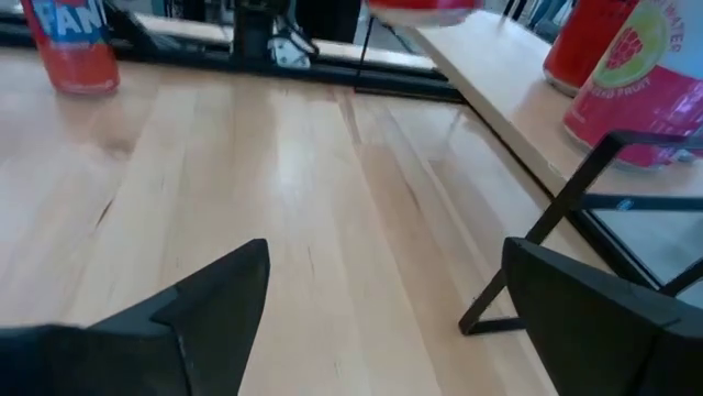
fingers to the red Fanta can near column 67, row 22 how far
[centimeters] 40.9 centimetres
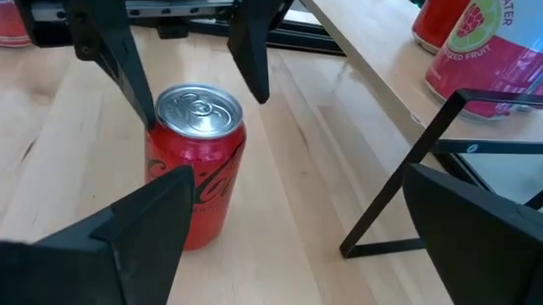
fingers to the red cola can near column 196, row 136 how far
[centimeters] 8.7 centimetres
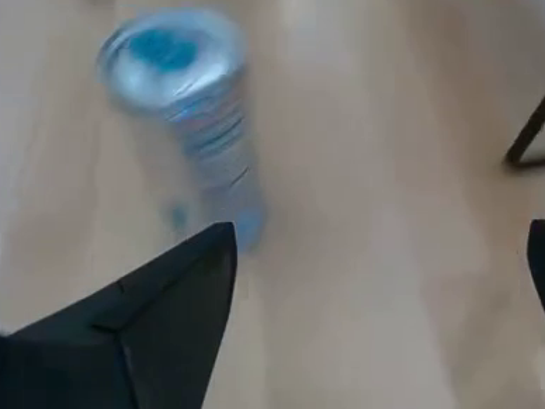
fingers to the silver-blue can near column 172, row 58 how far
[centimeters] 10.9 centimetres
